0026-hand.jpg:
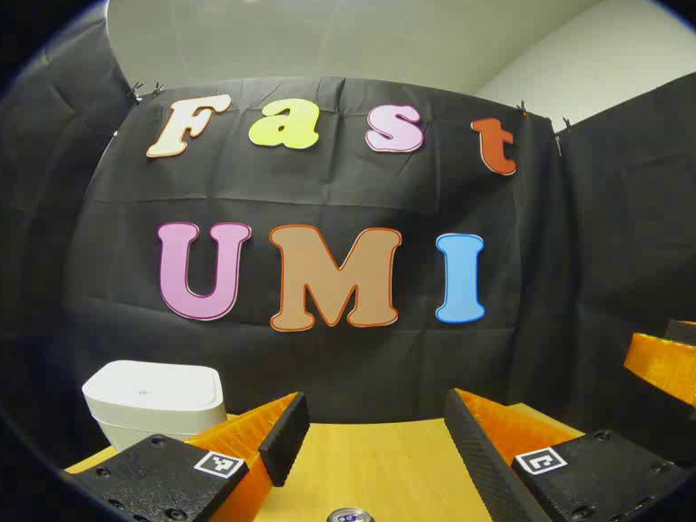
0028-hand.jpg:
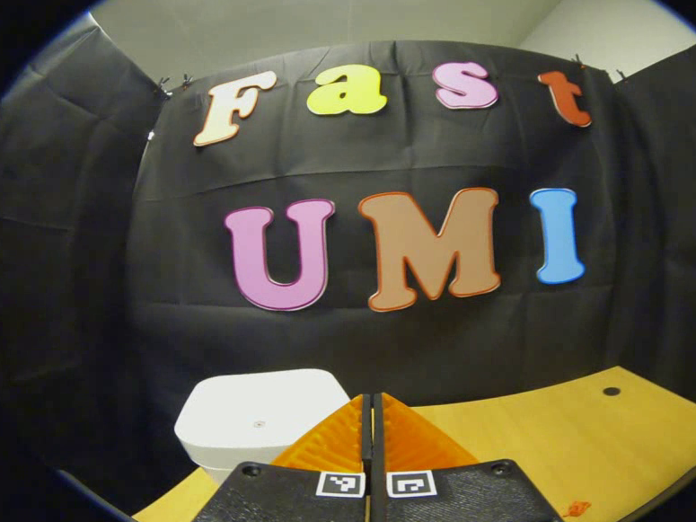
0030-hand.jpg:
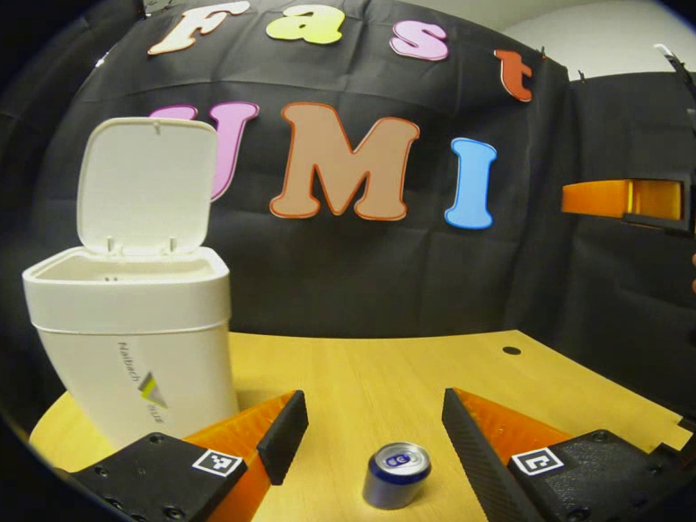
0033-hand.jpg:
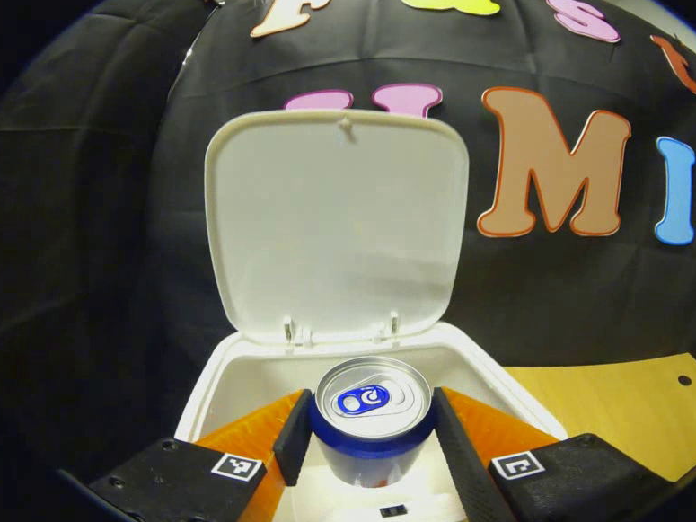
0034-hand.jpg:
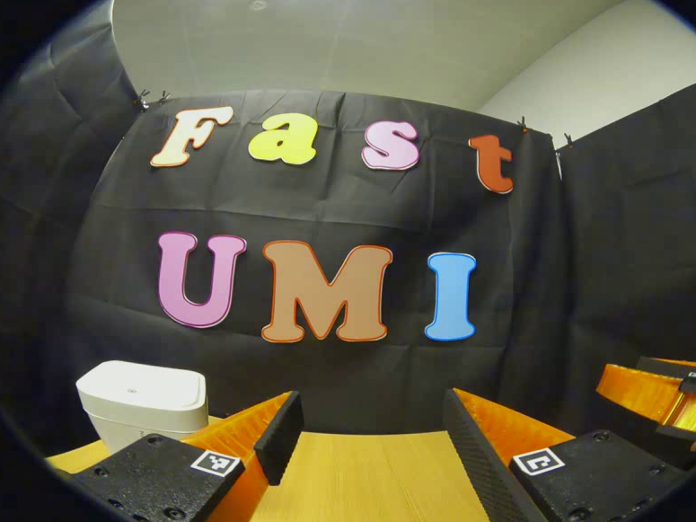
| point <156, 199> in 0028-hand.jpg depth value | 765 millimeters. |
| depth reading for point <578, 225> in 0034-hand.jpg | 621 millimeters. |
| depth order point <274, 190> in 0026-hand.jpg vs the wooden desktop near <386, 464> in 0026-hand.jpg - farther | Point <274, 190> in 0026-hand.jpg. |
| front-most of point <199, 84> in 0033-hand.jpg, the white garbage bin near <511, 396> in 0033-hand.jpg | The white garbage bin near <511, 396> in 0033-hand.jpg. |
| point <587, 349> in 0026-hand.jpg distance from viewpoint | 545 millimeters. |
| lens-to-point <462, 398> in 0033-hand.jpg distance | 123 millimeters. |
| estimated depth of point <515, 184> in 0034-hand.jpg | 765 millimeters. |
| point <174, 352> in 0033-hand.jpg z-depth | 755 millimeters. |
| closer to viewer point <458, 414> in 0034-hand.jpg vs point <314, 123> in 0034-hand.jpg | Point <458, 414> in 0034-hand.jpg. |
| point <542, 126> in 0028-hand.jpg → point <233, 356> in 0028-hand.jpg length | 1115 millimeters. |
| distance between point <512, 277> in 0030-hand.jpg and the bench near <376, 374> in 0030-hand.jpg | 518 millimeters. |
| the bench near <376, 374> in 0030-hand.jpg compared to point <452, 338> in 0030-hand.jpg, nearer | The bench near <376, 374> in 0030-hand.jpg. |
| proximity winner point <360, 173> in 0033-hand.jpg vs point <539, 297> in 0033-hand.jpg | Point <360, 173> in 0033-hand.jpg. |
